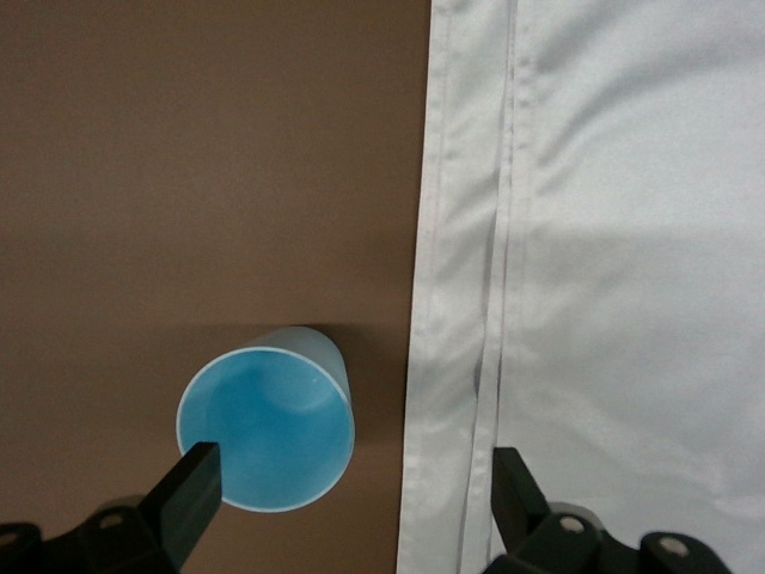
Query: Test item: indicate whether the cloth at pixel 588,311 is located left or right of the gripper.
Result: Right.
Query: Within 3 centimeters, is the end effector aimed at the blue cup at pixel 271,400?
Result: No.
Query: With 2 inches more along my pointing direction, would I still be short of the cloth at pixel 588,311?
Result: Yes.
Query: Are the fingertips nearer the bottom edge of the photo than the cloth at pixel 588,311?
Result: Yes.
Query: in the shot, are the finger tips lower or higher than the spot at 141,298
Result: Lower.
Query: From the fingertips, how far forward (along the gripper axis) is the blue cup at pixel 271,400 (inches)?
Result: 4.5 inches.
